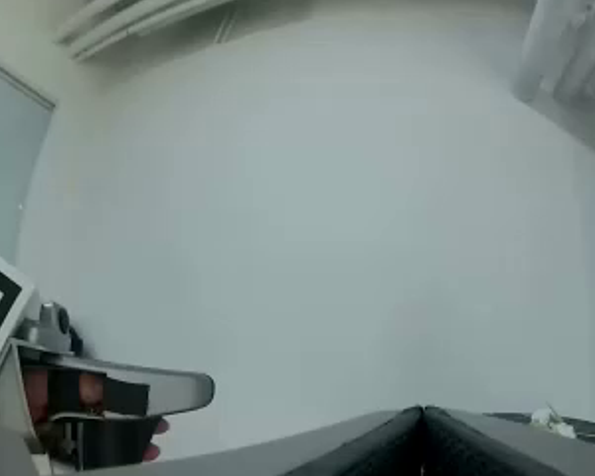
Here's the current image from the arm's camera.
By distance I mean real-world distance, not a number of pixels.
I want to know how far pixel (340,170) is from pixel (220,239).
55.0 centimeters.

From the camera, how far is pixel (305,281)?
109.0 centimeters.

what depth is pixel (176,123) at
161.1 centimeters.

How far into the scene is pixel (429,178), counting from the camera?
100.7 centimeters.

Which of pixel (406,380) or pixel (340,170) is the shorter distance from the camera?
Pixel (406,380).

Where along the depth axis is pixel (220,239), counting from the camera?
128.1 centimeters.

Need depth of pixel (489,85) from the camera.
101.3 centimeters.

